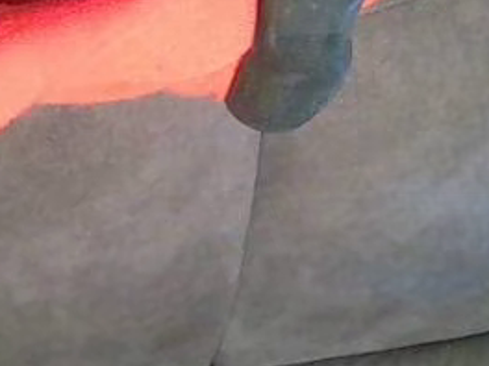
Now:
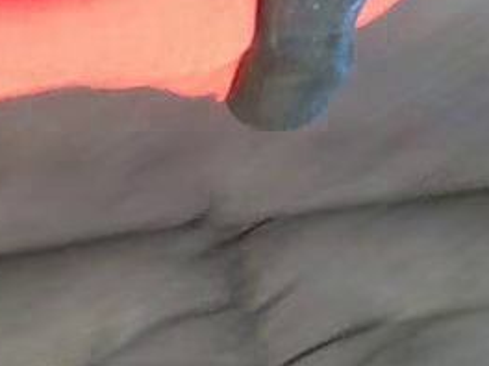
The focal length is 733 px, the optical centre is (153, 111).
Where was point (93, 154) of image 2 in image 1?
[121, 339]
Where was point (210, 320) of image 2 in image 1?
out of view
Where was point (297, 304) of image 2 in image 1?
out of view
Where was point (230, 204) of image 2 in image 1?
[236, 361]
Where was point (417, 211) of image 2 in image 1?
[400, 363]
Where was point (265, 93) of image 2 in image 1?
on the gripper
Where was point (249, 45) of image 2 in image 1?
on the gripper
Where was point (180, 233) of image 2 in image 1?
out of view
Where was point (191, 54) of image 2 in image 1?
on the gripper
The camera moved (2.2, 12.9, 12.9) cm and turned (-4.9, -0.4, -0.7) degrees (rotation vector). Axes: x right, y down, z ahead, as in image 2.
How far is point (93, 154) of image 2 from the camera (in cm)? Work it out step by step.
Same point in image 1: (121, 339)
Lens distortion: small
With the camera's turn undone = (121, 339) rotated by (4.9, 0.4, 0.7) degrees = (124, 271)
Shift in y = 271 - 154 = 117 px
Pixels from centre = 271 - 111 = 160 px
Depth = (focal length × move down - pixels from centre × move ahead) / shift = (733 × 12.9 - 160 × 12.9) / 117 = (9455.7 - 2064) / 117 = 7391.7 / 117 = 63.2 cm
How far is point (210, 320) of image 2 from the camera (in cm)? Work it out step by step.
Same point in image 1: out of view, so can't triangulate
Depth by eye ≈ 76.1 cm
